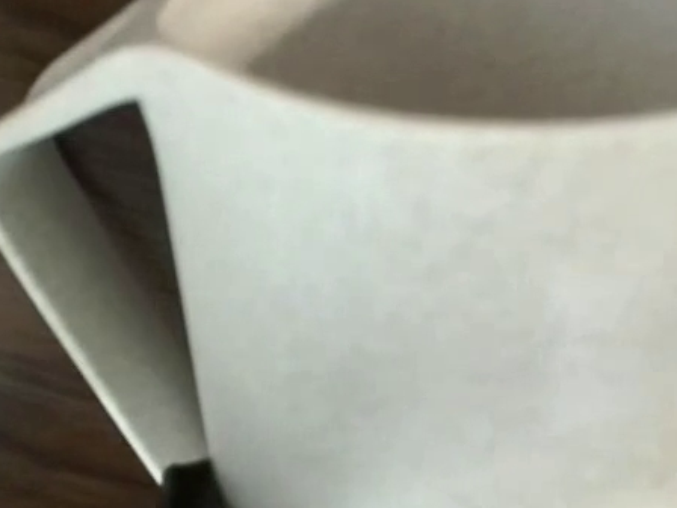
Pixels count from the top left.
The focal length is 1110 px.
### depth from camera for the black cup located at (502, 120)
The camera can't see the black cup from here.

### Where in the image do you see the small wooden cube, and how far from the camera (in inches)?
I can't spot any small wooden cube.

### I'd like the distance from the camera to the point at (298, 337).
I'd say 4.4 in.

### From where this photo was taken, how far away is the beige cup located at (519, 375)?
Estimated at 4.2 in.

